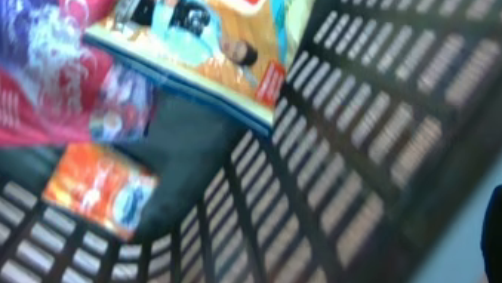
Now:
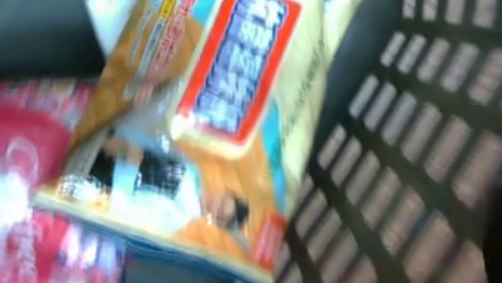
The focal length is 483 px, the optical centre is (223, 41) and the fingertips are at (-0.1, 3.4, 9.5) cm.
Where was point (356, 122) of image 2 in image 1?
[345, 5]
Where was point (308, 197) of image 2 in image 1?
[304, 64]
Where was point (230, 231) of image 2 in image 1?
[241, 71]
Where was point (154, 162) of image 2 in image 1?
[186, 6]
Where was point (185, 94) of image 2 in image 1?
out of view
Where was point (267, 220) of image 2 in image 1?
[271, 66]
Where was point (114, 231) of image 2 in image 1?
[147, 62]
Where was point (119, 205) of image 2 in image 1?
[154, 39]
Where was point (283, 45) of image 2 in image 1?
out of view
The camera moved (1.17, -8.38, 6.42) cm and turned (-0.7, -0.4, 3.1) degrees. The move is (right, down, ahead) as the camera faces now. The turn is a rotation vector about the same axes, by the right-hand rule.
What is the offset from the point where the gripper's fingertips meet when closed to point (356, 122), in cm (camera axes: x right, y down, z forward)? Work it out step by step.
Same point in image 1: (345, 5)
Lens distortion: small
With the camera's turn undone = (345, 5) rotated by (0.7, 0.4, -3.1) degrees = (346, -8)
Parallax in y = -8 − 122 = -130 px
Pixels from centre = -8 − 41 = -49 px
Depth = (focal length × move down − pixels from centre × move ahead) / parallax = (483 × (-8.38) − (-49) × 6.42) / (-130) = (-4047.54 − (-314.58)) / (-130) = -3732.96 / (-130) = 28.7 cm
Right of the camera = (x − centre x) × depth / focal length = (356 − 223) × 28.7 / 483 = 7.9 cm
Down from the camera = (y − centre y) × depth / focal length = (122 − 41) × 28.7 / 483 = 4.8 cm
From the fingertips = (right, down, depth) − fingertips = (7.9, 4.8, 28.7) − (-0.1, 3.4, 9.5) = (8.0, 1.4, 19.2) cm
Is that point where the fingertips would close? no
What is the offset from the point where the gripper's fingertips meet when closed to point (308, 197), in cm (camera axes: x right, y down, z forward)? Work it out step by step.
Same point in image 1: (304, 64)
Lens distortion: small
With the camera's turn undone = (304, 64) rotated by (0.7, 0.4, -3.1) degrees = (308, 54)
Parallax in y = 54 − 197 = -143 px
Pixels from centre = 54 − 41 = 13 px
Depth = (focal length × move down − pixels from centre × move ahead) / parallax = (483 × (-8.38) − 13 × 6.42) / (-143) = (-4047.54 − 83.46) / (-143) = -4131 / (-143) = 28.9 cm
Right of the camera = (x − centre x) × depth / focal length = (308 − 223) × 28.9 / 483 = 5.1 cm
Down from the camera = (y − centre y) × depth / focal length = (197 − 41) × 28.9 / 483 = 9.3 cm
From the fingertips = (right, down, depth) − fingertips = (5.1, 9.3, 28.9) − (-0.1, 3.4, 9.5) = (5.2, 5.9, 19.4) cm
Is that point where the fingertips would close? no
